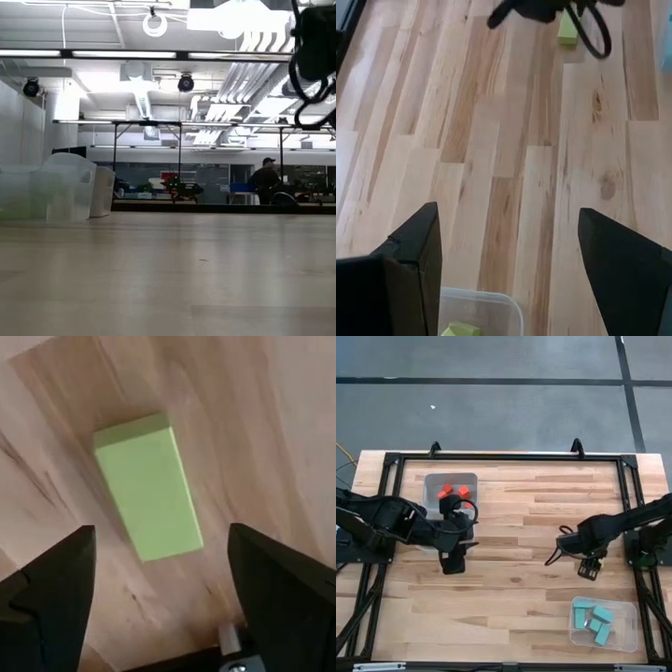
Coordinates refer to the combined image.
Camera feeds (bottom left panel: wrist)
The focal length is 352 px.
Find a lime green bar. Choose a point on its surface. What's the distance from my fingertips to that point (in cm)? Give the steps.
Where the fingertips would meet: pixel (168, 538), depth ≈ 10.9 cm
Lime green bar: pixel (148, 486), depth ≈ 13.4 cm
Forward = object depth - fingertip depth = 13.4 - 10.9 = 2.5 cm
Right of the fingertips ≈ -0.5 cm
Down from the fingertips ≈ -1.5 cm
Total distance = √(forward² + right² + down²) = √(2.5² + (-0.5)² + (-1.5)²) = 3.0 cm
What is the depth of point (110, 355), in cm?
12.1
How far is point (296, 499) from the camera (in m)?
0.159
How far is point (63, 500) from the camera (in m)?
0.155
